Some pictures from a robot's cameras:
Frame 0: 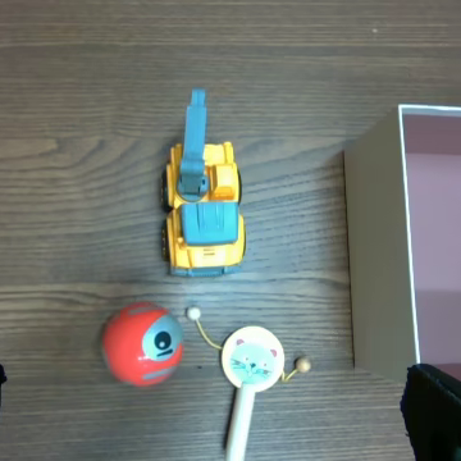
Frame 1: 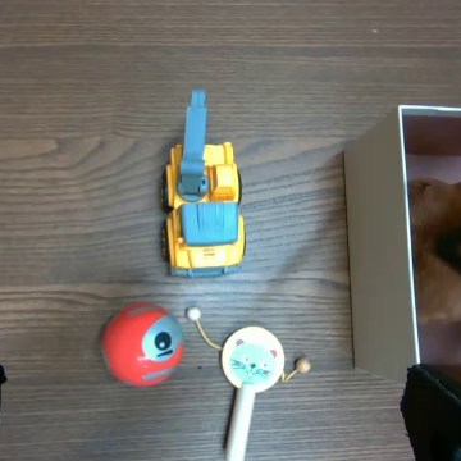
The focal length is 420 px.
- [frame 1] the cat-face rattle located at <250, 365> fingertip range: 9.7 in
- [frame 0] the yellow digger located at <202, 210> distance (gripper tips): 7.6 in
